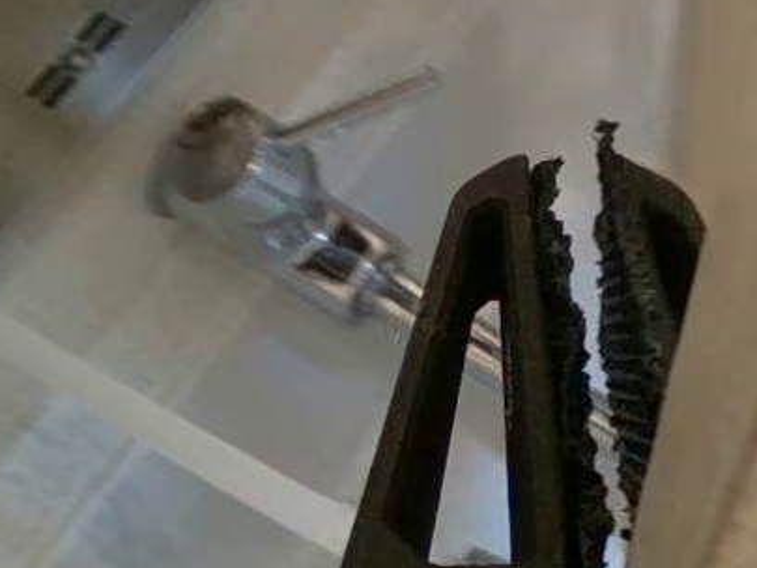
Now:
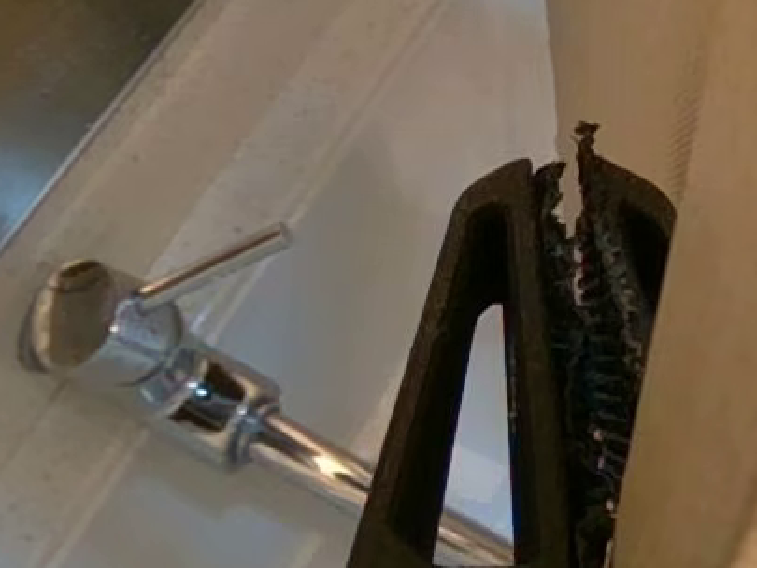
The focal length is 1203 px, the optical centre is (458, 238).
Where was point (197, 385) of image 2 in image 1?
[325, 237]
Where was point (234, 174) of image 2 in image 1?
[362, 38]
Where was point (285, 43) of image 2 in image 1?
out of view
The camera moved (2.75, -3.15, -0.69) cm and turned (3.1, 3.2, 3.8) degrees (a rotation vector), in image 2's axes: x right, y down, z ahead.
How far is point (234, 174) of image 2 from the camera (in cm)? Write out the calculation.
In image 1: (362, 38)
Lens distortion: small
With the camera's turn undone = (362, 38) rotated by (-3.1, -3.2, -3.8) degrees = (284, 112)
Disparity in y = 112 - 174 = -62 px
Pixels from centre = 112 - 238 = -126 px
Depth = (focal length × move down - pixels from centre × move ahead) / disparity = (1203 × (-3.15) - (-126) × (-0.69)) / (-62) = (-3789.45 - 86.94) / (-62) = -3876.39 / (-62) = 62.5 cm
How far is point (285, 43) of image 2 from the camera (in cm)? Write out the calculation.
In image 1: out of view, so can't triangulate
Depth by eye ≈ 62.8 cm
